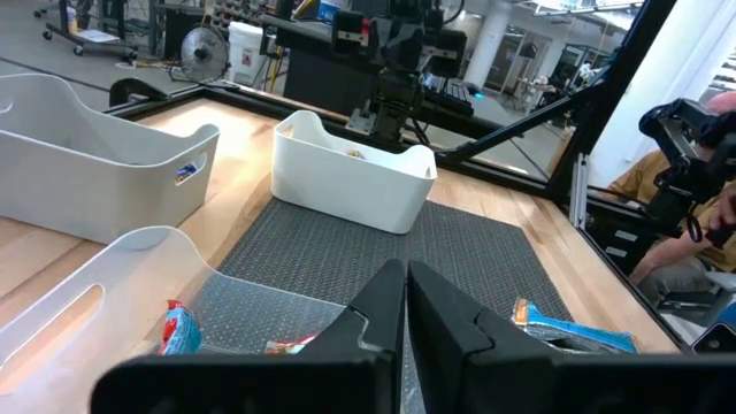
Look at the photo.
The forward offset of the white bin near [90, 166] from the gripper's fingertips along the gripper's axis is 17.9 cm.
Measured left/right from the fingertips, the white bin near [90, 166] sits 22.5 cm left.
